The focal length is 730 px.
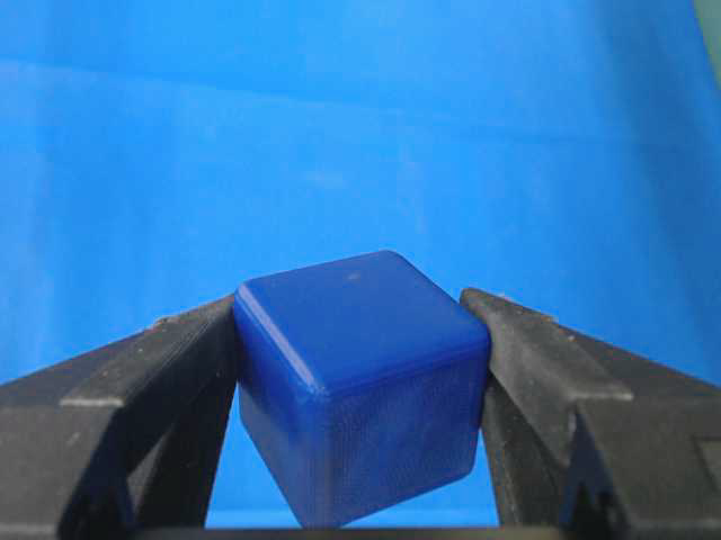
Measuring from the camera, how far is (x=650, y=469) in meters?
0.078

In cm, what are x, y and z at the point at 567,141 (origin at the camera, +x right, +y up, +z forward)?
(15.8, 10.3, 54.4)

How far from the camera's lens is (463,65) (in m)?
0.552

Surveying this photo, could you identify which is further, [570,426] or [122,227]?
[122,227]

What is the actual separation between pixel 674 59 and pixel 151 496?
1.982ft

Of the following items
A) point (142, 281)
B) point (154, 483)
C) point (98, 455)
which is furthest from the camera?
point (142, 281)

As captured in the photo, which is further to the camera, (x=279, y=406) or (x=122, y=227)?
(x=122, y=227)

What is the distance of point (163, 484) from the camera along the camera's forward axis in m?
0.118

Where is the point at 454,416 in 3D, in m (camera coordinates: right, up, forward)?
(0.017, -0.024, 0.129)

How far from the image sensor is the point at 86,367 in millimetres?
103

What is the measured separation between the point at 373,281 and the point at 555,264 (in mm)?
384

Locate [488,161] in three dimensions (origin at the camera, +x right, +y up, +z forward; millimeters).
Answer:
(95, 85, 524)

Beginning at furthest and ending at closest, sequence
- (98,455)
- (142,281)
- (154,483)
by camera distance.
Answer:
(142,281) > (154,483) > (98,455)

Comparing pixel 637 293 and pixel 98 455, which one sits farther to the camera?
pixel 637 293

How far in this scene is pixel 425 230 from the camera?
491 mm

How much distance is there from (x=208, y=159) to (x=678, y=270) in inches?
13.21

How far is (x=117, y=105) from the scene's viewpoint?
484mm

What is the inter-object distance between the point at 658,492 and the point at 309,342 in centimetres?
6.0

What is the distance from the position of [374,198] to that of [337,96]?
0.277 feet

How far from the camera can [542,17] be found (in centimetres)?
58.6

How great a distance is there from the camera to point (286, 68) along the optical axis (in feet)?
1.711

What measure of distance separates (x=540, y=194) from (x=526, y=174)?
1.7 centimetres

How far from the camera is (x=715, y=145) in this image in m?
0.571
